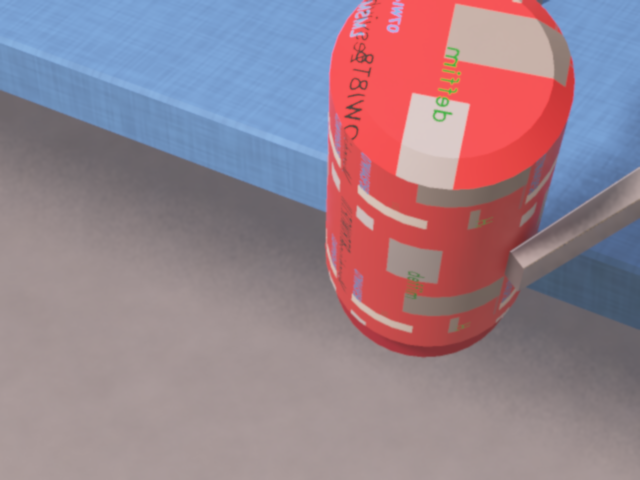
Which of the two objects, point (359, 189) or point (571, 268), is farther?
point (571, 268)

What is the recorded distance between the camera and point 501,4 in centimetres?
55.0

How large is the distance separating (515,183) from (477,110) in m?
0.02

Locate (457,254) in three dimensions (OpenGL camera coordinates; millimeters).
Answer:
(38, -4, -580)

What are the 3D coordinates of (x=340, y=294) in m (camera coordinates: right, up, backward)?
(0.006, -0.017, -0.653)

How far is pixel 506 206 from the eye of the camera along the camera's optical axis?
0.56m

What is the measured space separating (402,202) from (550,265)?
0.07 metres

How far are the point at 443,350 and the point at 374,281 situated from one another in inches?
2.33

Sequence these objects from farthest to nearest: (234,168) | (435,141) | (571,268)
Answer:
(234,168)
(571,268)
(435,141)

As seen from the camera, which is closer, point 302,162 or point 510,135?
point 510,135

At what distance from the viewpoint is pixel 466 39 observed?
546 millimetres

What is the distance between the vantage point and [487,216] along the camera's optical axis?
21.96 inches

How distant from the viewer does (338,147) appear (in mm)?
561

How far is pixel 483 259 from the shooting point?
0.59 metres

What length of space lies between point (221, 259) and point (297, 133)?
3.233 ft

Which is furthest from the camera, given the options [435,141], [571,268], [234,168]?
[234,168]

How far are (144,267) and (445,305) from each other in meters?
1.21

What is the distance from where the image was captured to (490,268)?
599 mm

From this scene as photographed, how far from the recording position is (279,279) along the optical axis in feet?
5.88

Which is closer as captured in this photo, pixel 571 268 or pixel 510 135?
pixel 510 135

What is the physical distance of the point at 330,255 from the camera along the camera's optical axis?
643 mm

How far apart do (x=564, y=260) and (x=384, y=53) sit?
0.329 feet

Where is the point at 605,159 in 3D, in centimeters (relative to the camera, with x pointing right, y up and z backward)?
(11.0, 3.1, -81.4)
